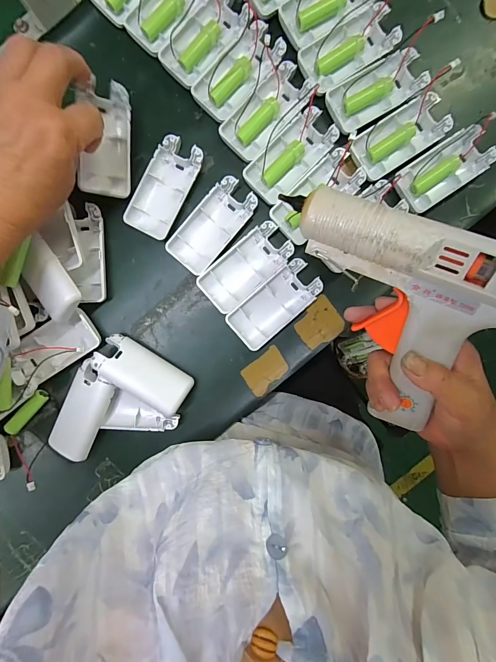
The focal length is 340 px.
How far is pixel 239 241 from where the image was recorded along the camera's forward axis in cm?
33.2

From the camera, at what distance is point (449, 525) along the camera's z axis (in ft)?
1.047

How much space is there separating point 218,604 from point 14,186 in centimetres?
28.8

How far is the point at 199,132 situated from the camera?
0.340 m

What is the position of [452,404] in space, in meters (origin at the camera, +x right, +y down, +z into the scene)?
(0.151, 0.054, 0.253)

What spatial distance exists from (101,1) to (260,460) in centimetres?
43.5

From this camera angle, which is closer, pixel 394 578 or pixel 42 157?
pixel 394 578

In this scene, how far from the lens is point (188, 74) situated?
1.090 ft

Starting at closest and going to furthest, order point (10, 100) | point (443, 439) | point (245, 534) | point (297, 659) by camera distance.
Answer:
point (297, 659) → point (245, 534) → point (10, 100) → point (443, 439)

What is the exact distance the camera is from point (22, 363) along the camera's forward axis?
1.068 ft

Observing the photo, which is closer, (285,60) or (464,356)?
(464,356)

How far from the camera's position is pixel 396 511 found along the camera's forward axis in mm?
251

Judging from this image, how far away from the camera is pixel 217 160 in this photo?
341 millimetres

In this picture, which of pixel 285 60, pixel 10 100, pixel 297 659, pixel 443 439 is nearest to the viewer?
pixel 297 659

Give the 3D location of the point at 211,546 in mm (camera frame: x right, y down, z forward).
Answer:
(-21, 120, 190)

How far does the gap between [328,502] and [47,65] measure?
0.359 m

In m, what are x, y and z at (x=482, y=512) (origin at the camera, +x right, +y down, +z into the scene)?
(0.204, 0.158, 0.298)

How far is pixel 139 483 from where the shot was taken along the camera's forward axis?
9.69 inches

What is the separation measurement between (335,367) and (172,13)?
0.433 m

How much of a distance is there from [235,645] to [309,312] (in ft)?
0.846

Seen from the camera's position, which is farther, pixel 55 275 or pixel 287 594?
pixel 55 275

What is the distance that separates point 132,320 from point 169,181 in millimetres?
143

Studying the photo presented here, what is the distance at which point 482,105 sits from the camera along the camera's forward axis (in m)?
0.330
